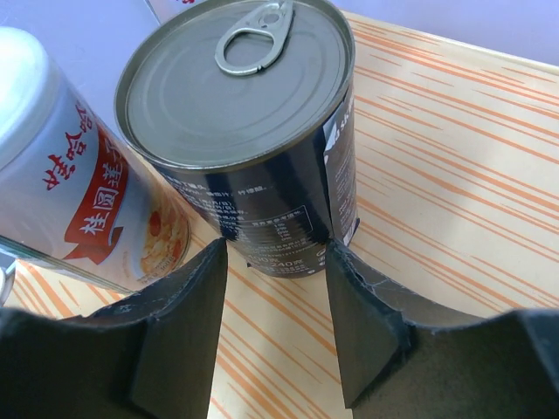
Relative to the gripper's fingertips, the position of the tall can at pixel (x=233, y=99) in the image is higher.
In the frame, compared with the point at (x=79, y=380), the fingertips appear higher.
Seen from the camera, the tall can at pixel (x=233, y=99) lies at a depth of 8.9 cm.
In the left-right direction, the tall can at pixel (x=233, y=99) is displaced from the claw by 1.0 cm to the left.
